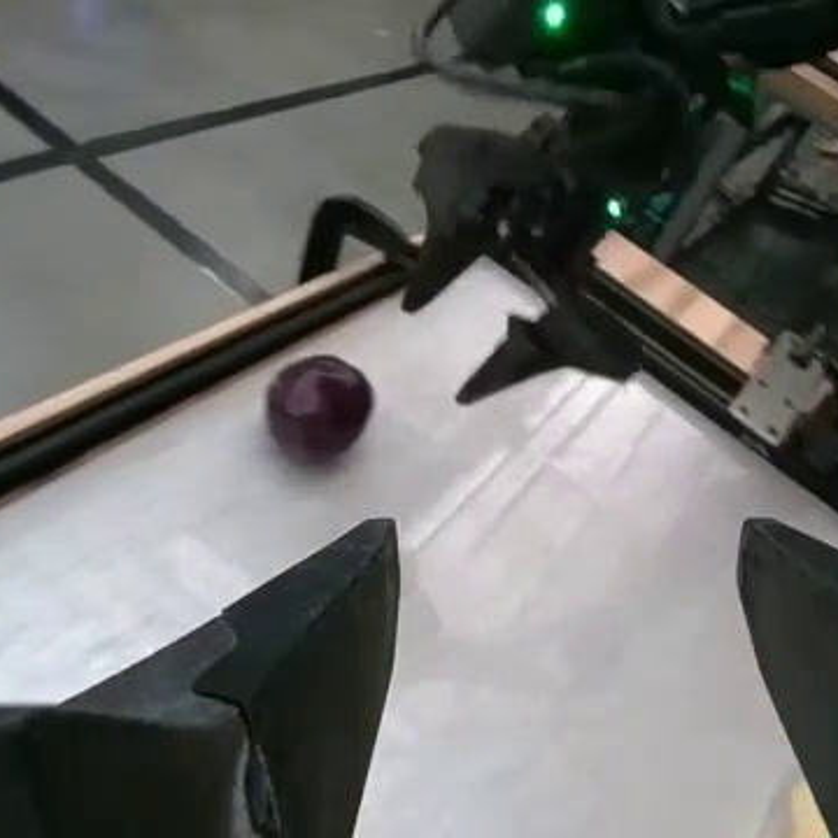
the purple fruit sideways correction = left 0.121 m
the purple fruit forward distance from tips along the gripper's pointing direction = 0.341 m
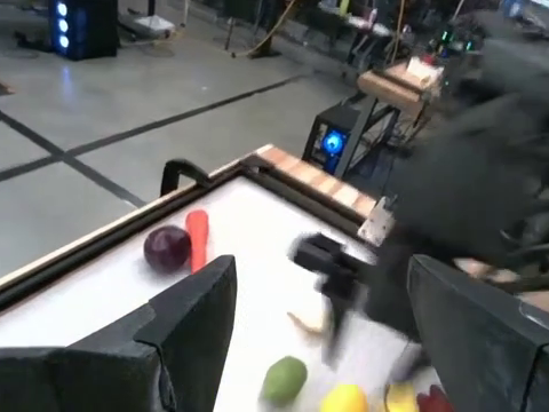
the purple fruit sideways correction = left 0.182 m
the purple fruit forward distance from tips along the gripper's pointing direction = 0.372 m
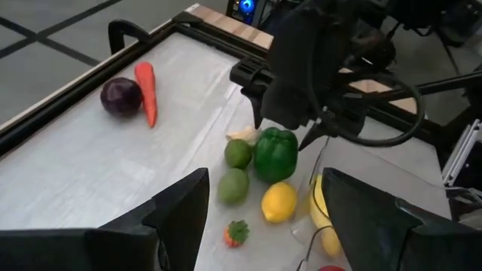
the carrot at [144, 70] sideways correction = left 0.203 m
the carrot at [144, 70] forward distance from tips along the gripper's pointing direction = 0.392 m
